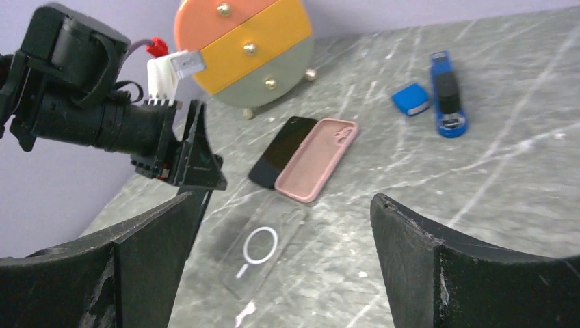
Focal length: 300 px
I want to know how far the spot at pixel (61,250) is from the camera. approx. 7.7cm
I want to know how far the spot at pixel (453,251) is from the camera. approx. 7.4cm
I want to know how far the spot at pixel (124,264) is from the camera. approx. 8.6cm
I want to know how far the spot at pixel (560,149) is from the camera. approx. 31.6cm
